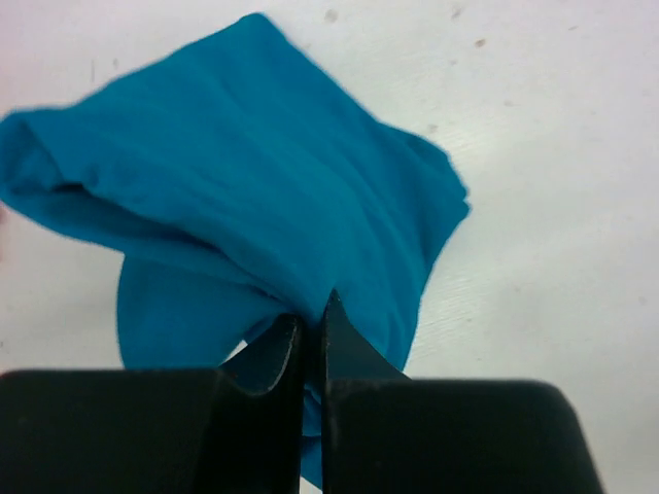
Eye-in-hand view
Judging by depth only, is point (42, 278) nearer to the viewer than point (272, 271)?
no
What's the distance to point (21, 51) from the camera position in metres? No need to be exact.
0.27 meters
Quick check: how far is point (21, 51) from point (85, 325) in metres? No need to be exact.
0.19 meters
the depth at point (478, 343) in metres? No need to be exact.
0.31 meters
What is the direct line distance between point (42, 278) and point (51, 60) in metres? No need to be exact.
0.15 meters
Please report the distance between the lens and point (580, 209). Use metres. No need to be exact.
0.31 meters
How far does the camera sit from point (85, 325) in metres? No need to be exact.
0.28 meters
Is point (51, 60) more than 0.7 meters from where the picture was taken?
no
